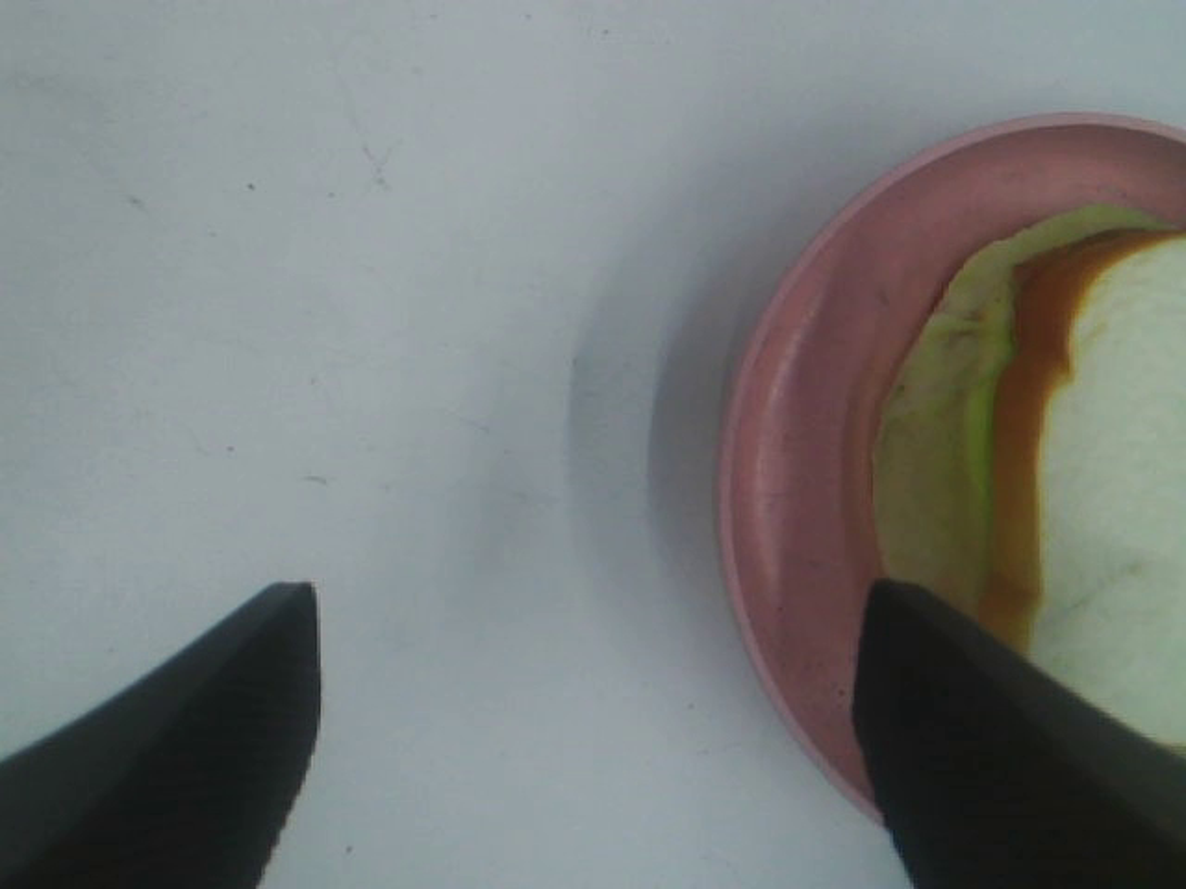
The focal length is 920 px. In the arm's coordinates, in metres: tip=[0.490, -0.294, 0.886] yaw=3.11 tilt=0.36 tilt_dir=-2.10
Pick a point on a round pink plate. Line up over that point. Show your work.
Round pink plate: at (838, 328)
Spot straight below the gripper: (493, 499)
Offset right in the image ~ 0.099 m
Offset up in the image ~ 0.048 m
Image right, in the arm's axes = (cos(yaw), sin(yaw)) = (cos(3.11), sin(3.11)) = (-1.000, 0.032)
Image up, in the arm's axes = (-sin(yaw), cos(yaw)) = (-0.032, -1.000)
Move = offset right * image right + offset up * image up = 0.099 * (-1.000, 0.032) + 0.048 * (-0.032, -1.000) = (-0.101, -0.045) m
Goal = tip + move = (0.490, -0.294) + (-0.101, -0.045) = (0.389, -0.339) m
Distance to move = sqrt((-0.101)**2 + (-0.045)**2) = 0.111 m
Lined up to begin with (within 0.02 m)? 0.111 >= 0.02, so no
